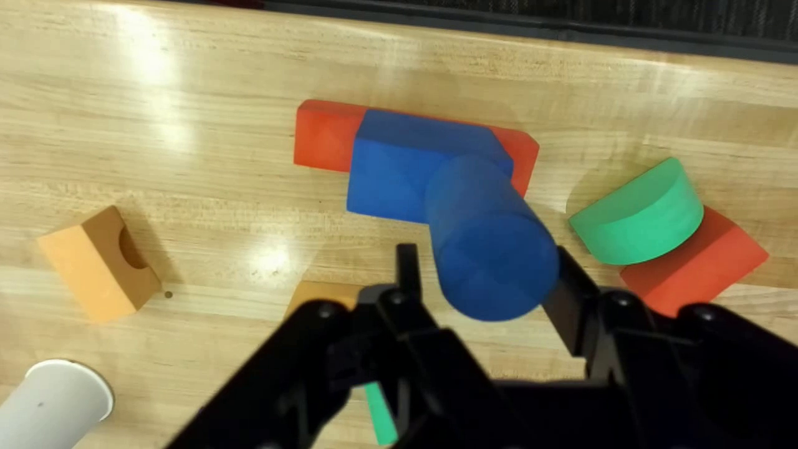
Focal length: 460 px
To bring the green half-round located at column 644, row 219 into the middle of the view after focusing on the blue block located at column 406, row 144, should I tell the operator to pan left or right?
right
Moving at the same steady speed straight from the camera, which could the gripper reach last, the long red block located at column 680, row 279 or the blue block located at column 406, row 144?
the long red block
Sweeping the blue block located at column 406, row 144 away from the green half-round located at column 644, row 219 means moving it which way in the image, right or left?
left
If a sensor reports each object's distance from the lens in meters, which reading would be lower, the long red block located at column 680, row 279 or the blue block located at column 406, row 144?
the blue block
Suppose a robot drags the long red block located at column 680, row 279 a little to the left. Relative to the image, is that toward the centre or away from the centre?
toward the centre
